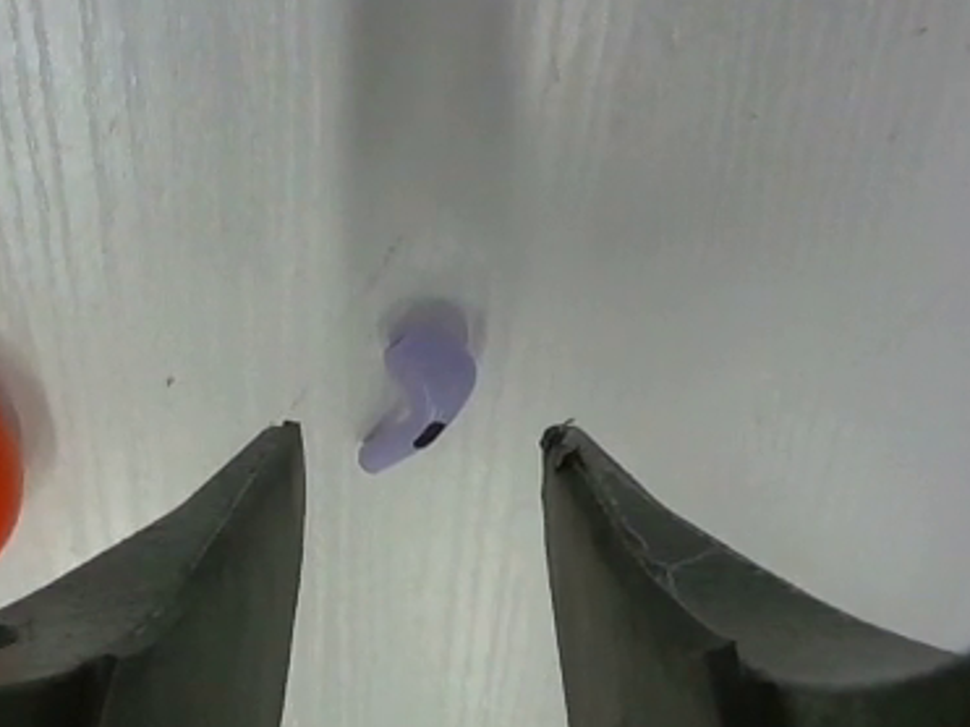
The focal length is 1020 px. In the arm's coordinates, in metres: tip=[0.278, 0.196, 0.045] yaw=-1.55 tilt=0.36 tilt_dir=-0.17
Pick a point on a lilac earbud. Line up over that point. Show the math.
Lilac earbud: pixel (427, 359)
Spot straight below the gripper: (410, 323)
Offset right in the image ~ 0.003 m
Offset up in the image ~ -0.005 m
Image right, in the arm's axes = (cos(yaw), sin(yaw)) = (cos(-1.55), sin(-1.55)) = (0.021, -1.000)
Image up, in the arm's axes = (-sin(yaw), cos(yaw)) = (1.000, 0.021)
Move = offset right * image right + offset up * image up = 0.003 * (0.021, -1.000) + (-0.005) * (1.000, 0.021) = (-0.005, -0.003) m
New position = tip + move = (0.278, 0.196) + (-0.005, -0.003) = (0.273, 0.193) m
Length of the move = sqrt((-0.005)**2 + (-0.003)**2) = 0.006 m
Lined up to begin with (within 0.02 m)? 0.006 < 0.02, so yes
